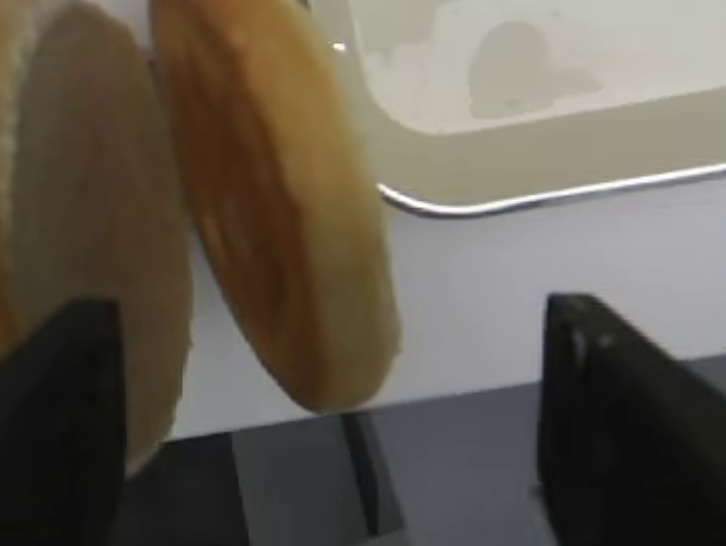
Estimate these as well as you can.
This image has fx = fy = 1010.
Question: How far forward until the jaws are level with the bun halves near (158,185)? Round it.
Answer: Approx. 9 cm

Question: How far do the fingertips need to slide left or right to match up with the bun halves near (158,185)? Round it.
Answer: Left by 4 cm

